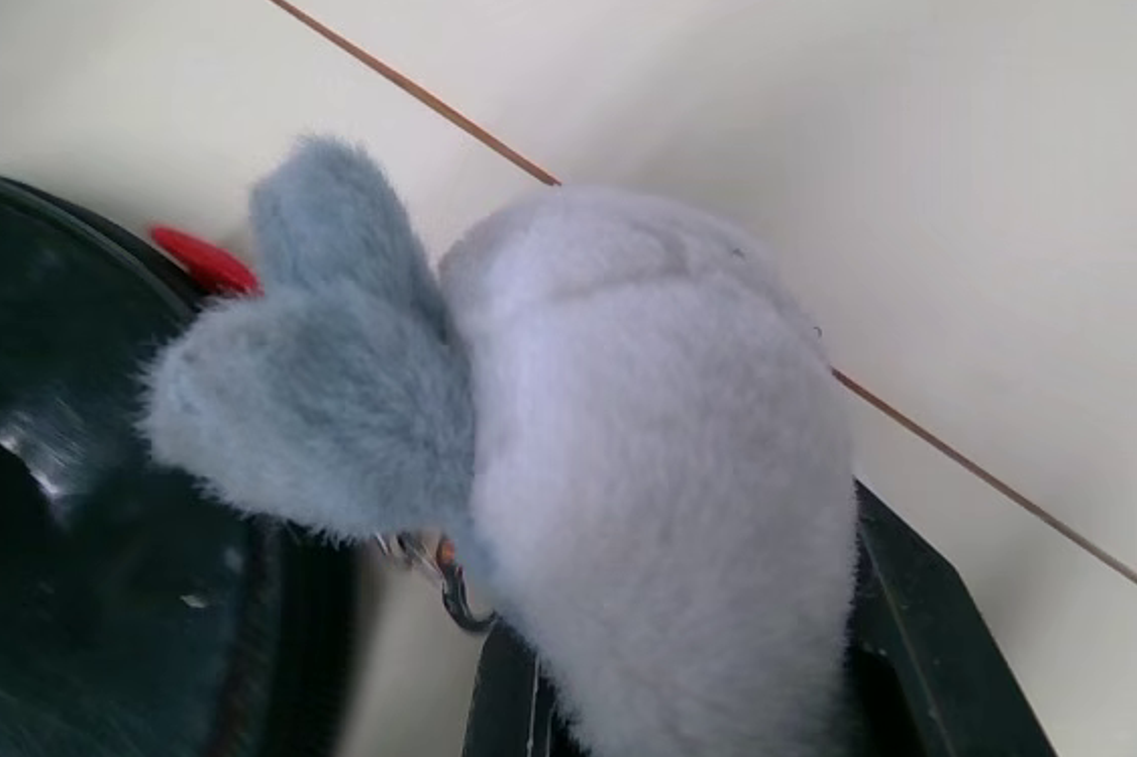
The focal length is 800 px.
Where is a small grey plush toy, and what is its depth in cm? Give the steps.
Pixel: (645, 523)
Endpoints: (250, 196), (848, 645)
Apparent span = sqrt((848 - 250)**2 + (645 - 196)**2) = 748 px
Real span ~ 5.8 cm
Distance from the camera = focal length * real span / apparent span = 800 * 5.8 / 748 = 6.2 cm
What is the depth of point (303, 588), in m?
0.122
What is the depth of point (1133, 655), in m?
0.140
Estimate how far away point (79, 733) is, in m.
0.112
